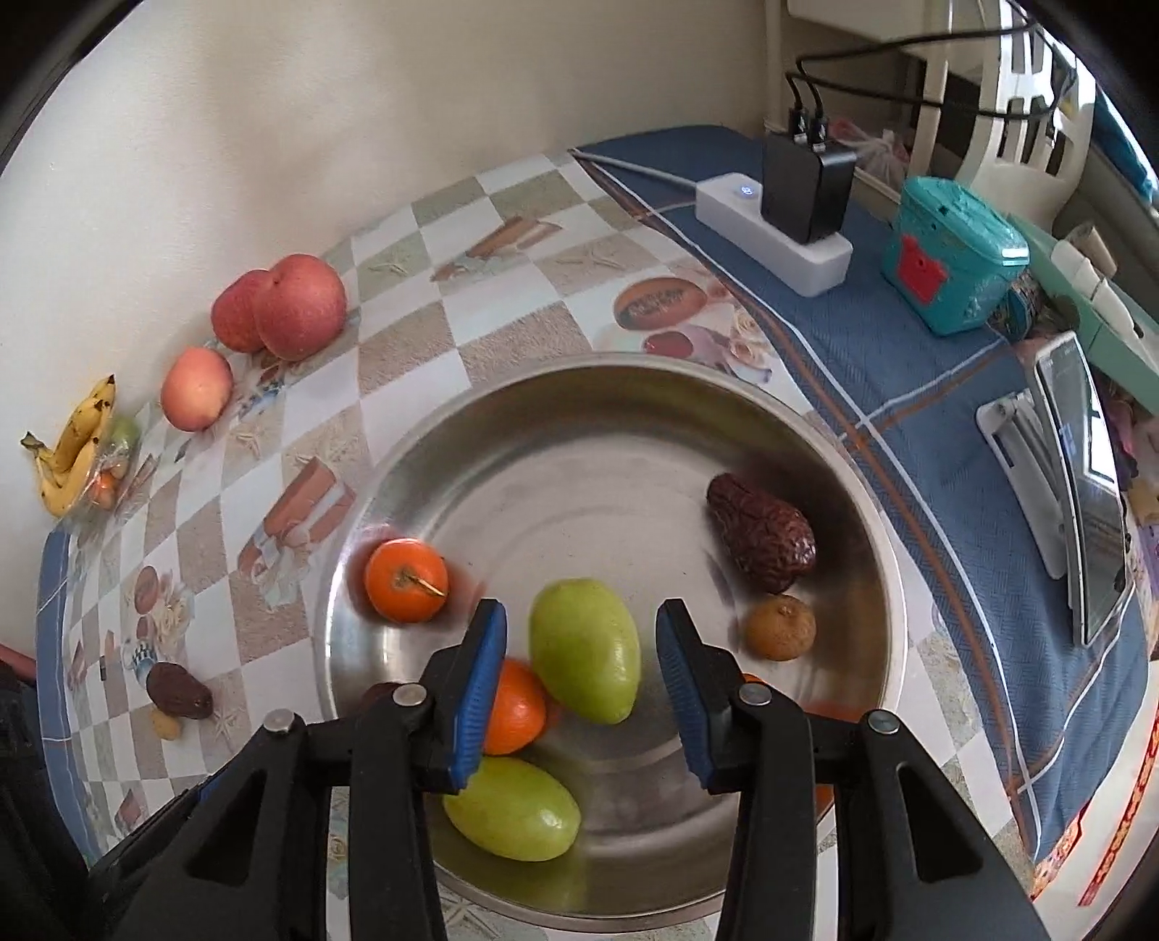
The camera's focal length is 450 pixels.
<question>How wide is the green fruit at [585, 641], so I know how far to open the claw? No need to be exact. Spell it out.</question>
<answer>thirty-six millimetres</answer>
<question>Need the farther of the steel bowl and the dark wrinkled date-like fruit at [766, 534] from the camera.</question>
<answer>the steel bowl</answer>
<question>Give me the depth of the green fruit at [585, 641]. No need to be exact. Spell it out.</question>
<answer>one hundred thirty-two millimetres</answer>
